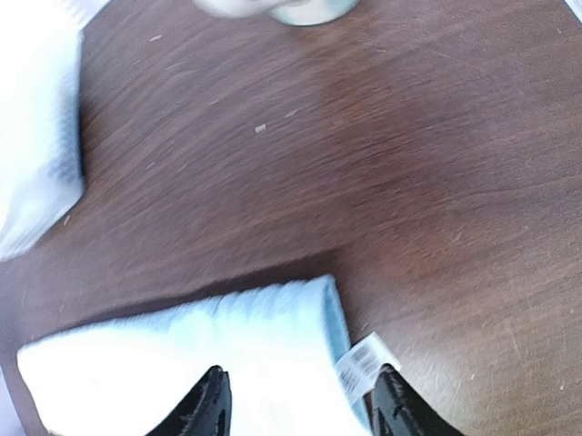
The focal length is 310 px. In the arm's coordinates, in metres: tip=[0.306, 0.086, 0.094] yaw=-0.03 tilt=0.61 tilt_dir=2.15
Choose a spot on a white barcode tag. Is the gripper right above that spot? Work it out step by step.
White barcode tag: at (358, 367)
Going straight down, the gripper lands at: (354, 319)
Gap right in the image: about 0.004 m
Gap up in the image: about -0.031 m
Image right, in the arm's axes = (cos(yaw), sin(yaw)) = (cos(-0.03), sin(-0.03)) = (1.000, -0.030)
Image up, in the arm's axes = (-sin(yaw), cos(yaw)) = (0.030, 1.000)
Move = gap right * image right + gap up * image up = 0.004 * (1.000, -0.030) + (-0.031) * (0.030, 1.000) = (0.003, -0.031) m
New position = tip + move = (0.306, 0.086) + (0.003, -0.031) = (0.309, 0.055) m
Distance to move = sqrt(0.003^2 + (-0.031)^2) = 0.031 m
Lined up (within 0.02 m)? 0.031 >= 0.02, so no
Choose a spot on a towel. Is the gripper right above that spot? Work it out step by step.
Towel: at (112, 377)
Going straight down, the gripper lands at: (354, 319)
Gap right in the image: about -0.228 m
Gap up in the image: about -0.090 m
Image right, in the arm's axes = (cos(yaw), sin(yaw)) = (cos(-0.03), sin(-0.03)) = (1.000, -0.030)
Image up, in the arm's axes = (-sin(yaw), cos(yaw)) = (0.030, 1.000)
Move = gap right * image right + gap up * image up = -0.228 * (1.000, -0.030) + (-0.090) * (0.030, 1.000) = (-0.231, -0.083) m
New position = tip + move = (0.306, 0.086) + (-0.231, -0.083) = (0.075, 0.003) m
Distance to move = sqrt((-0.231)^2 + (-0.083)^2) = 0.245 m
Lined up (within 0.02 m)? 0.245 >= 0.02, so no
